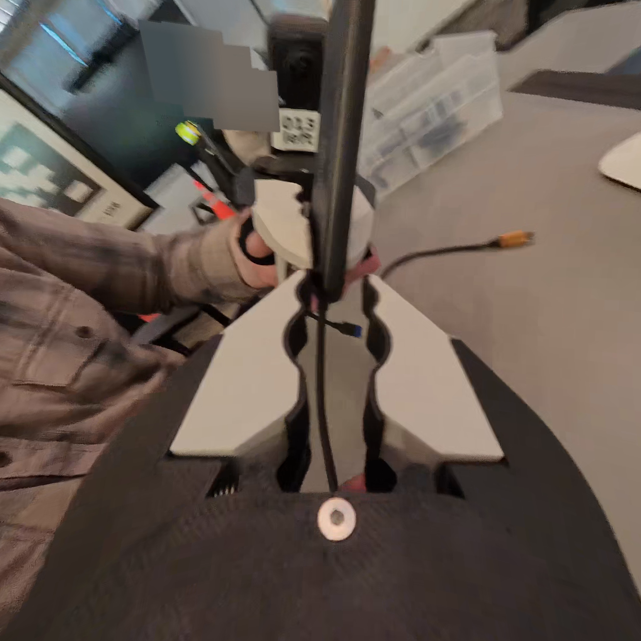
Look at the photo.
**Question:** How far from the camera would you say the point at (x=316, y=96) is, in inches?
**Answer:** 8.1 in

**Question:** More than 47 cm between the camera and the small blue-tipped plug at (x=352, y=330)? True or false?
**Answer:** false

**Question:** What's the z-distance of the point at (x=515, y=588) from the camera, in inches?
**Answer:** 1.7 in

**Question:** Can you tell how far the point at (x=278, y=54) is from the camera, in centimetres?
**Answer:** 18.3 cm

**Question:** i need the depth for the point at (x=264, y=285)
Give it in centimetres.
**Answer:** 35.5 cm

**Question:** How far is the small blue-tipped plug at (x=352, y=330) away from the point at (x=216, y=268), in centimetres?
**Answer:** 18.8 cm

